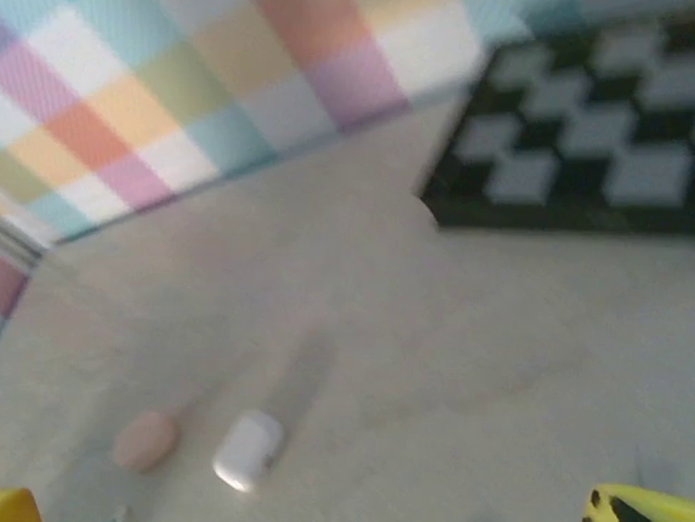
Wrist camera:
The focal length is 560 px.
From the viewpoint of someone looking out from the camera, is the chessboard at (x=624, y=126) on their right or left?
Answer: right
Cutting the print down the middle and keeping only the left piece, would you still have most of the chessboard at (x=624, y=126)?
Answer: no
